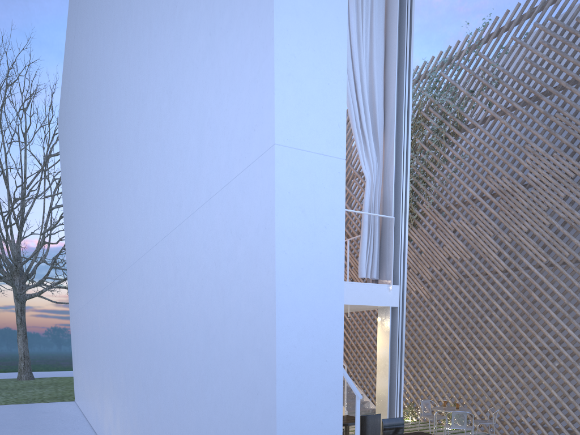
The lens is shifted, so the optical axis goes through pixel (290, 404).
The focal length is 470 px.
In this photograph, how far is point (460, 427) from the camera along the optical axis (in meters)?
4.08

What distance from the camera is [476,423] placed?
4.44 m

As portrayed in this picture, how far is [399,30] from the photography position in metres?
3.44

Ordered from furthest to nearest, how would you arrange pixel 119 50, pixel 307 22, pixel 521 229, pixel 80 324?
1. pixel 80 324
2. pixel 521 229
3. pixel 119 50
4. pixel 307 22

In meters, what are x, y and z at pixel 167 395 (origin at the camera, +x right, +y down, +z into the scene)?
(-0.54, -0.04, 2.06)

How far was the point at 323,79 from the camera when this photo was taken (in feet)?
3.52

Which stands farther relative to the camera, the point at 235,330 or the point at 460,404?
the point at 460,404

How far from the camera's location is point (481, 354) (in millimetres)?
4971

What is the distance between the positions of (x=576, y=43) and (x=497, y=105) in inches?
61.3

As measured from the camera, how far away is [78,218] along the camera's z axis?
17.2 ft

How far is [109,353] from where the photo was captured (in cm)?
369

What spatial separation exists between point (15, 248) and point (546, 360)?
1297cm

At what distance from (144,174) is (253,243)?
1.37 metres

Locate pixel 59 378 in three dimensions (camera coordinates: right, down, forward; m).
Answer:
(-6.64, -0.77, 13.43)

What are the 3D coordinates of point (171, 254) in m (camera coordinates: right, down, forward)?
(-0.47, -0.60, 1.86)

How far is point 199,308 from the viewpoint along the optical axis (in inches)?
62.3

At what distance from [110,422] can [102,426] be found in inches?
24.0

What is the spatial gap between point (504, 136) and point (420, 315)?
1.96m

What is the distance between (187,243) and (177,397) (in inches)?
24.0

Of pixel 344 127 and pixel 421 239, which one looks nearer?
pixel 344 127

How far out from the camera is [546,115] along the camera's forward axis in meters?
4.25

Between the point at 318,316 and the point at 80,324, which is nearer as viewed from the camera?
the point at 318,316

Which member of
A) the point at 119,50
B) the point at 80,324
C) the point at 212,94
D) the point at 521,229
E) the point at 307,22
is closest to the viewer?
the point at 307,22
